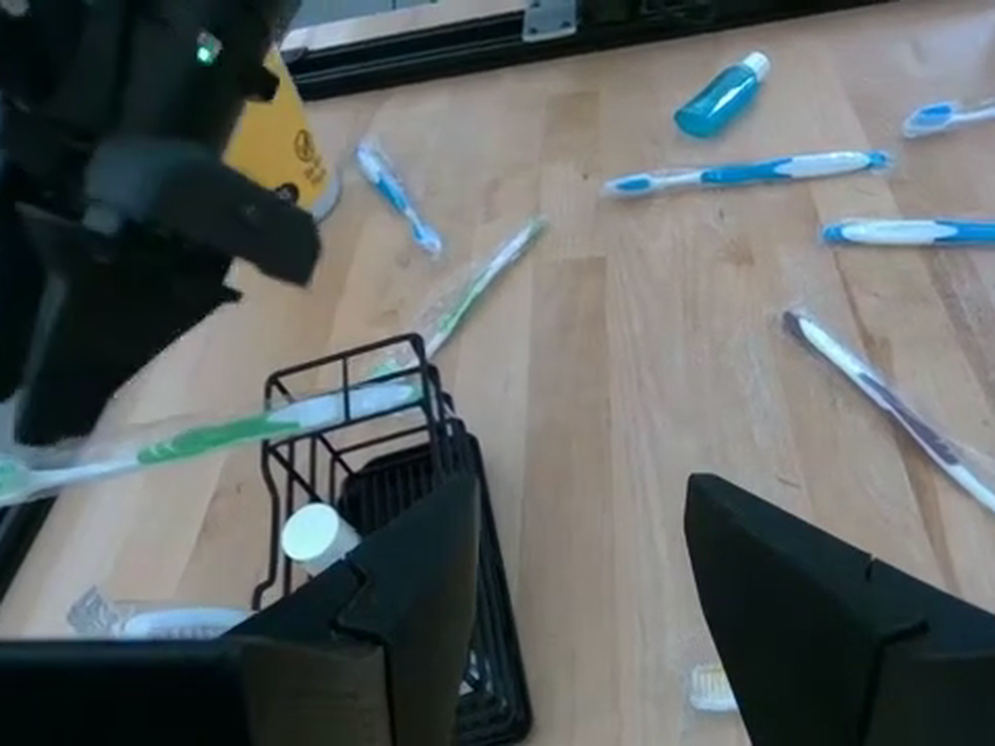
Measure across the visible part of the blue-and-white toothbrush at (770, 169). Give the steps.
True size ≈ 19.3 cm
Edges: (603, 187), (890, 157)
Apparent size = √((890 − 603)² + (187 − 157)²) = 289 px
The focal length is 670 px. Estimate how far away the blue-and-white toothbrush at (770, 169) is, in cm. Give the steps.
Depth = focal length × true size / apparent size = 670 × 19.3 / 289 = 44.7 cm
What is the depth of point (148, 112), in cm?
20.4
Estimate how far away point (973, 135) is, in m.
0.451
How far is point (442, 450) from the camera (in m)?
0.302
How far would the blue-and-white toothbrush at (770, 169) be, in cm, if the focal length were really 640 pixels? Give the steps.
Depth = focal length × true size / apparent size = 640 × 19.3 / 289 = 42.7 cm
